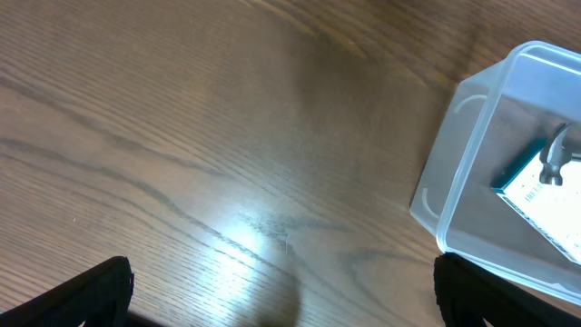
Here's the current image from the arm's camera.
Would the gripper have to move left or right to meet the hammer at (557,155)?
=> Right
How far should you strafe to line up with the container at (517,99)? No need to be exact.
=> 249 mm to the right
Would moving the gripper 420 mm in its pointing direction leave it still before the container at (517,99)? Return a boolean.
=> False
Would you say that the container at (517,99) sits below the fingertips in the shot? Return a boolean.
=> False
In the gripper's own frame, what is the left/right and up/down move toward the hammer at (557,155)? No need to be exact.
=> 270 mm to the right; 51 mm down
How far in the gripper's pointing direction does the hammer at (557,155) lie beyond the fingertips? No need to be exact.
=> 201 mm
